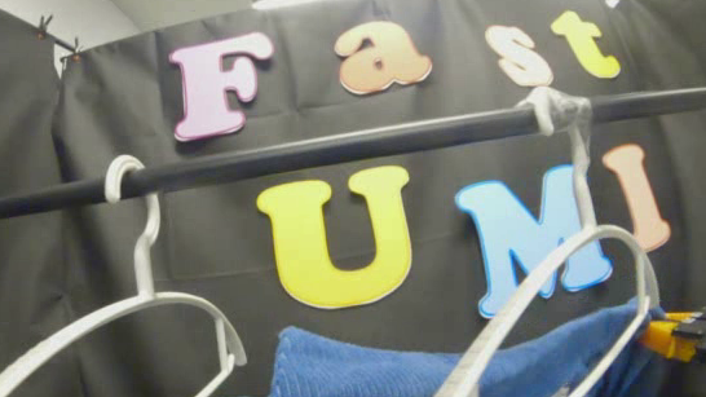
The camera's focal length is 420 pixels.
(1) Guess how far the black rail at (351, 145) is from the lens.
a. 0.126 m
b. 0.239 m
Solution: b
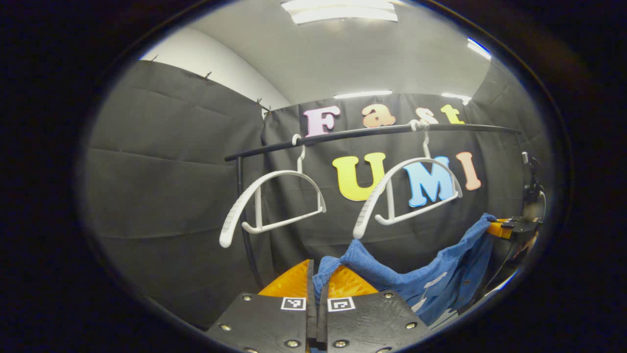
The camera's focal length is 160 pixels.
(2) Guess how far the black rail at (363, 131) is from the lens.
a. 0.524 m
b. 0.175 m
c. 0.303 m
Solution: c
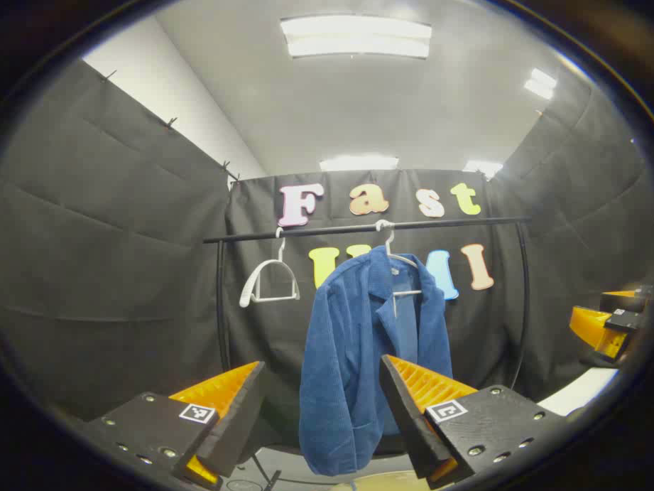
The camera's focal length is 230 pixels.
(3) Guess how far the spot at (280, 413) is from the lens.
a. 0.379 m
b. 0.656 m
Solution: b
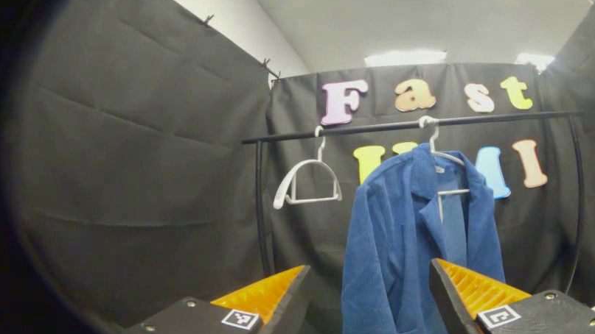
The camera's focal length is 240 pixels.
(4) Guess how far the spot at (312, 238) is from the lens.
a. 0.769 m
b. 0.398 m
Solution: a
